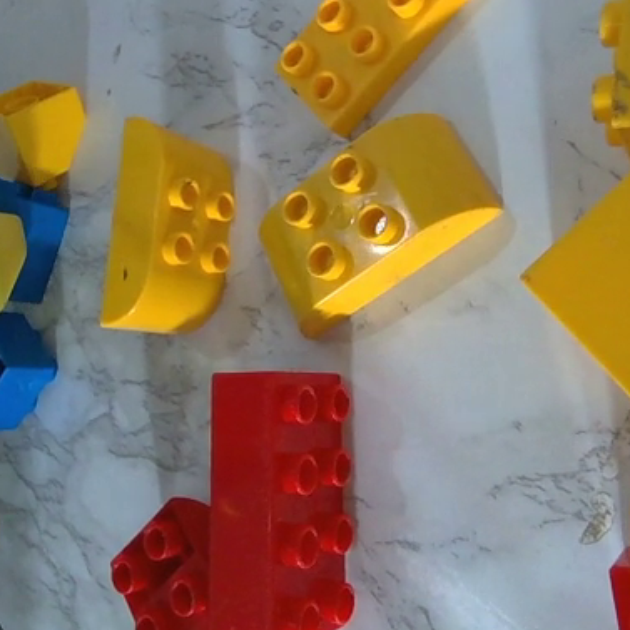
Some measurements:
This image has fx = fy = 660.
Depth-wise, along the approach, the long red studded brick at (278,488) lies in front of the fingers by 44 millimetres.
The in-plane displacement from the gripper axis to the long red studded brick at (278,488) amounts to 8 millimetres left and 40 millimetres down.
